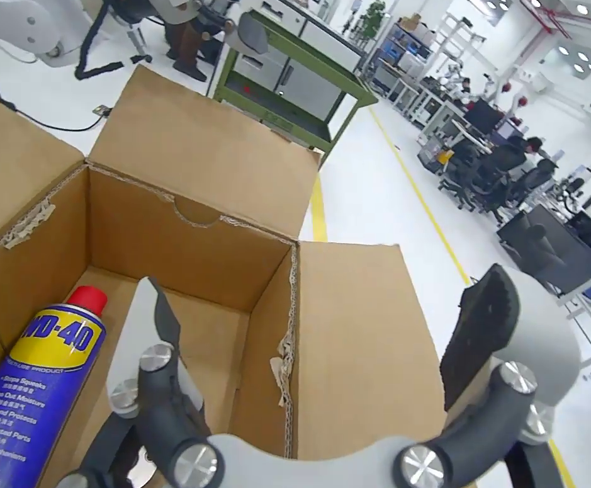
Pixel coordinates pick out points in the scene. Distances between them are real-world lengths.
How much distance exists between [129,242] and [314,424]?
0.953 feet

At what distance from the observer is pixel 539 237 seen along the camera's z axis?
3268 mm

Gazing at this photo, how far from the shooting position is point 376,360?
0.805 ft

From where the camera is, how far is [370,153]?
3564 mm

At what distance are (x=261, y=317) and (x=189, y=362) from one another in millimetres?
100

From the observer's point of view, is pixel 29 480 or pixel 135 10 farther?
pixel 135 10

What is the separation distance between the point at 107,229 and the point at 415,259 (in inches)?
85.75

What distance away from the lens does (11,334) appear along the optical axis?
0.259 meters

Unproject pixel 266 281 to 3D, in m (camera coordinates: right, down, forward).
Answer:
(-0.043, 0.050, 0.396)

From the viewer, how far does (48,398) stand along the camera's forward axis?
24.5 cm

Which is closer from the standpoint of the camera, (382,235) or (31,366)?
(31,366)

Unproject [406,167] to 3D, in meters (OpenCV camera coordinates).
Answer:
(1.428, -1.005, 3.938)

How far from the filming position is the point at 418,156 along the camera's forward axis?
4737mm

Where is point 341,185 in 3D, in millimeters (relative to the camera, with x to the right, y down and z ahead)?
(346, -474, 2487)

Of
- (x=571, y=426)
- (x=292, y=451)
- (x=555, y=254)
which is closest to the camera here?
(x=292, y=451)

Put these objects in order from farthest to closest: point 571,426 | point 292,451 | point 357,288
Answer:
1. point 571,426
2. point 357,288
3. point 292,451

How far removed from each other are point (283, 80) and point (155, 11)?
1580 millimetres

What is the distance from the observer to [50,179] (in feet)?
0.864

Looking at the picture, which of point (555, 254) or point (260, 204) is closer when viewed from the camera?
point (260, 204)

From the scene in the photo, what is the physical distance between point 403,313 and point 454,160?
480.4 centimetres

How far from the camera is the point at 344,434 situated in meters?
0.202

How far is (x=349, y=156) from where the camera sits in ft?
10.276

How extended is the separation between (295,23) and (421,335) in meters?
1.831
